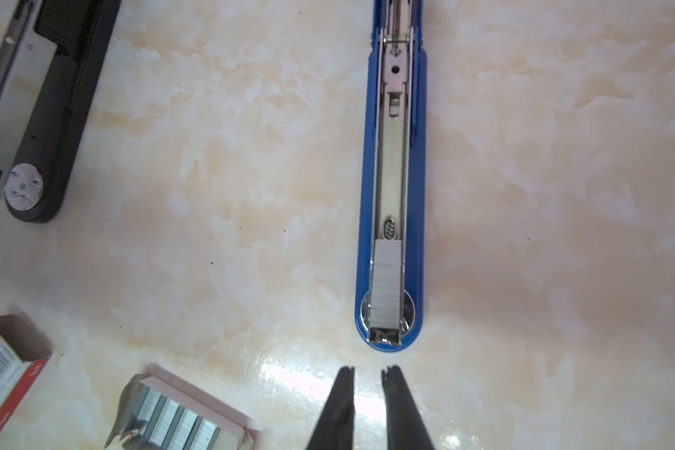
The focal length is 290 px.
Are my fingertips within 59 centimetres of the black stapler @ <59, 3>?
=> yes
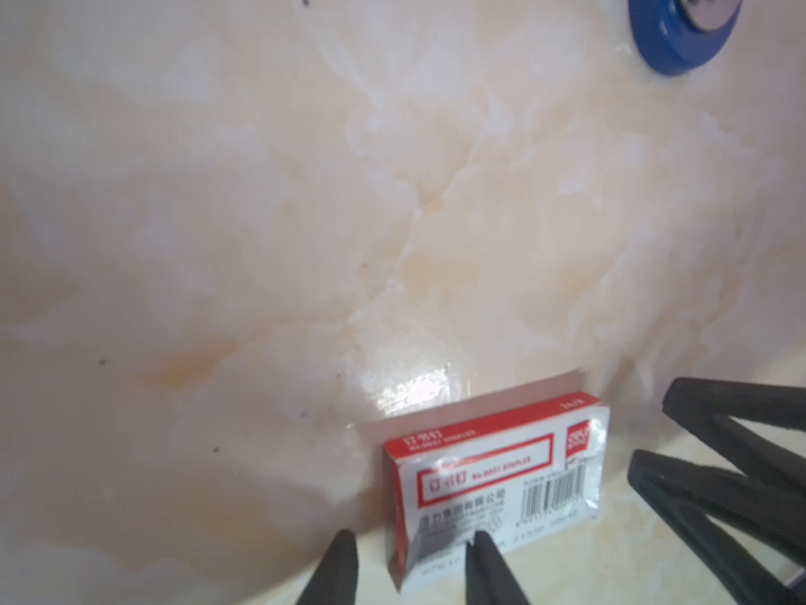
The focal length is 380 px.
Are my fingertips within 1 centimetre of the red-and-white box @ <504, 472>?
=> no
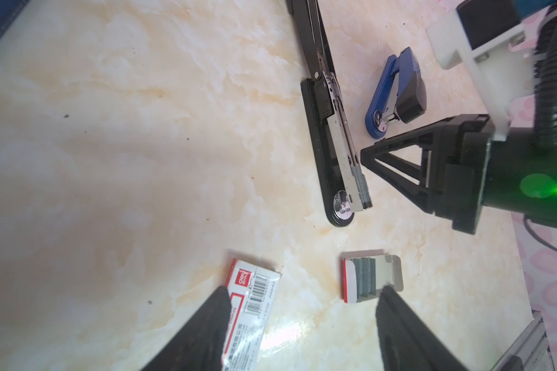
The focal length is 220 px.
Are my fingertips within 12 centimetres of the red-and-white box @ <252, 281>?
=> yes
